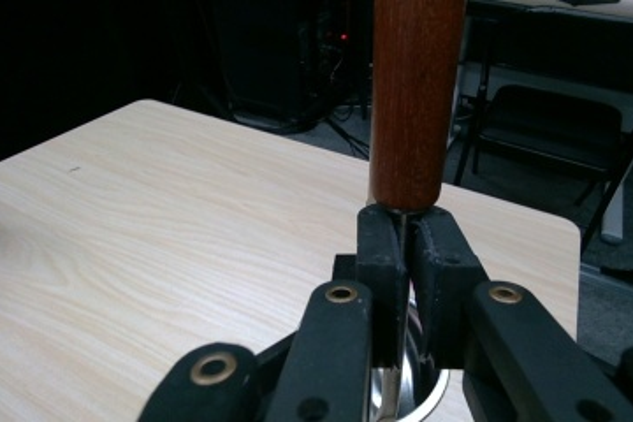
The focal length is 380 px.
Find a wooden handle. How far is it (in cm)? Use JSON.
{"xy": [417, 23], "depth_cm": 7.5}
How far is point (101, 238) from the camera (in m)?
0.46
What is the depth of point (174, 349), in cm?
35.3
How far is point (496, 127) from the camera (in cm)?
114.5
